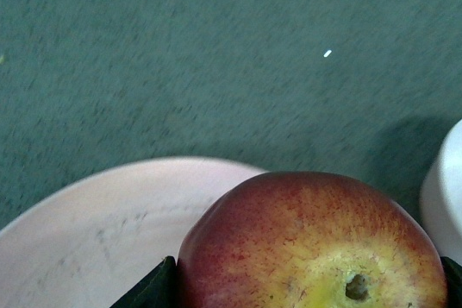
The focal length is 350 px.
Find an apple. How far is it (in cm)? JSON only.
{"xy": [312, 294], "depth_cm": 7.6}
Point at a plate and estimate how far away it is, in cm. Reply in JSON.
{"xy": [69, 257], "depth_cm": 18.2}
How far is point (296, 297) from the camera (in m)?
0.075
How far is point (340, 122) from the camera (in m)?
0.252
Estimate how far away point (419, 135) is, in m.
0.253
